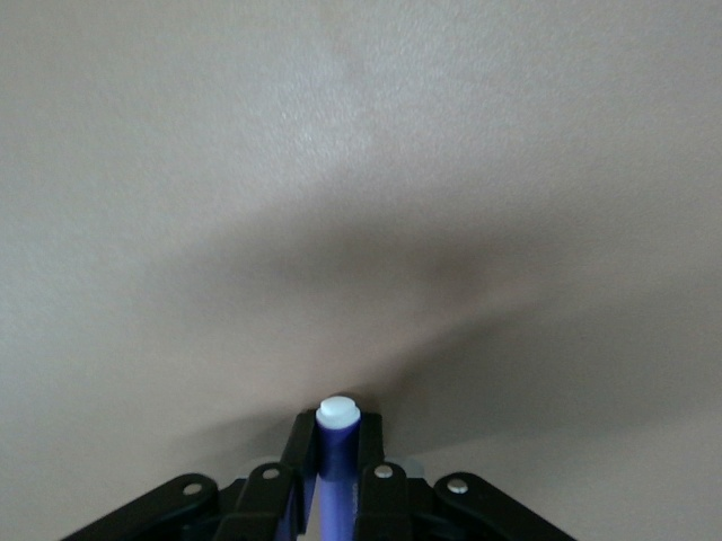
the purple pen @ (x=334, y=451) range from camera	138 mm
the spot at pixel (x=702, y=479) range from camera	140 mm
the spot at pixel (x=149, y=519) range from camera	98 mm
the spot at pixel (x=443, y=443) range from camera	142 mm
